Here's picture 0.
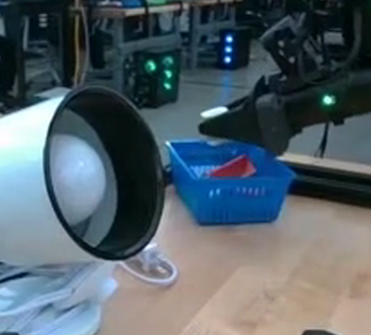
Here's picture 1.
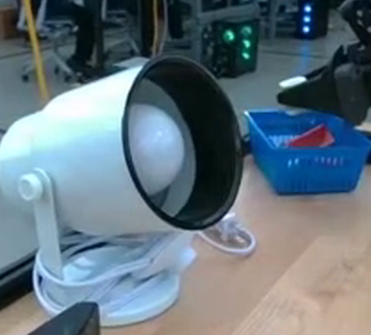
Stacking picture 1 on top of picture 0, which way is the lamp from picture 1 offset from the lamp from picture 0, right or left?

Right

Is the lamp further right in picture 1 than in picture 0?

Yes

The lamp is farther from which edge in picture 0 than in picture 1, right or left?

Right

